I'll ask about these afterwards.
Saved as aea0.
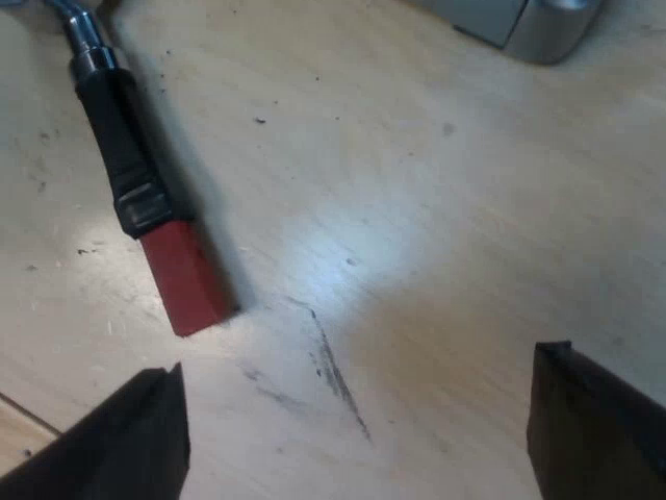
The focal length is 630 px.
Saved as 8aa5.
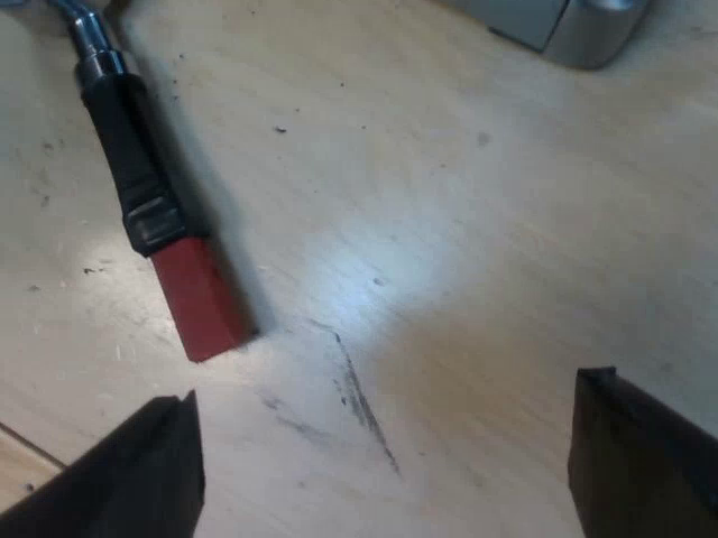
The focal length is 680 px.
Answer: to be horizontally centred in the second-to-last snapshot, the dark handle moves right.
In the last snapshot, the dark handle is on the left.
